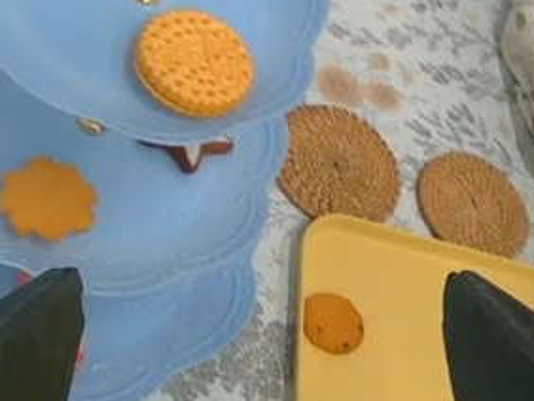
(1) Once the image is turned upside down by a half-turn rotation, is the orange flower biscuit seen at (46, 197) on the right or left of the round orange biscuit seen at (194, 61)?
Solution: right
(2) Suppose someone rolled the orange flower biscuit seen at (46, 197) directly at the round orange biscuit seen at (194, 61). Would it head toward the left or right of the photo?
Solution: right
